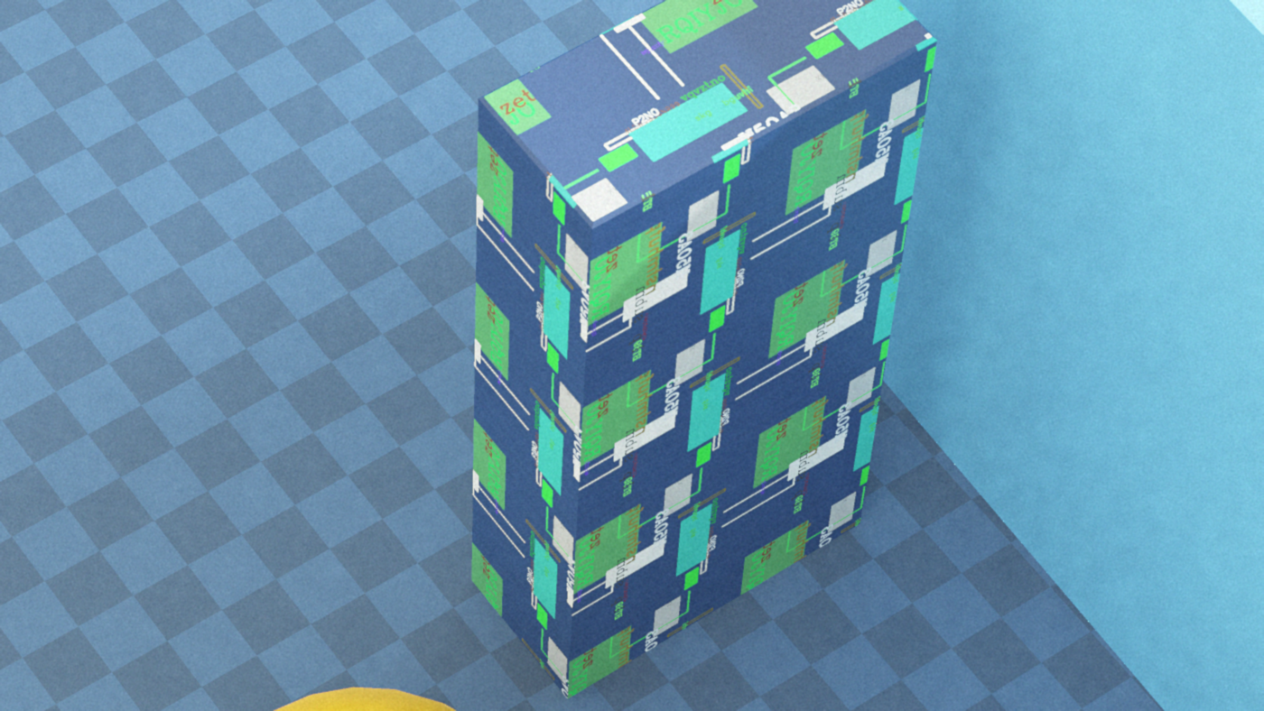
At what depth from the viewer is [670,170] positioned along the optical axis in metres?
0.78

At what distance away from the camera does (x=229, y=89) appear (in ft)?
3.34

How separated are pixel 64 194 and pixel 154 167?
2.4 centimetres

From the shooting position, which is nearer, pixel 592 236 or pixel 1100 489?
pixel 592 236

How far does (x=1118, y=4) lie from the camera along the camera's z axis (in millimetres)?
796

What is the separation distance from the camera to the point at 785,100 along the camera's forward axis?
0.79 metres

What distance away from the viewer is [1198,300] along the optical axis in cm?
82.3

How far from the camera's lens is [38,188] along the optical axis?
99.8 cm

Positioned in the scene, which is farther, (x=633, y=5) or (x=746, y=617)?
(x=633, y=5)

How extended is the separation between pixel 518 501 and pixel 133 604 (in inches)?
4.15

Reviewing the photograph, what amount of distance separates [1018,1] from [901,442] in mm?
165

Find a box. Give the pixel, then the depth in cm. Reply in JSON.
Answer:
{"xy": [684, 311], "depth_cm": 82.0}

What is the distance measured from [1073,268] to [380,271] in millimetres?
200

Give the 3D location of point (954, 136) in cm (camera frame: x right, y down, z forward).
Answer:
(7.1, -4.8, 88.3)

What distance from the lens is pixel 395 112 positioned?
1.02 meters

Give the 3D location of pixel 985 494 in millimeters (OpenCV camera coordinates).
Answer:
(84, 33, 954)

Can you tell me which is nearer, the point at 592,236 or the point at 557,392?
the point at 592,236

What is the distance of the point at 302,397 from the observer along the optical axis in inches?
37.99
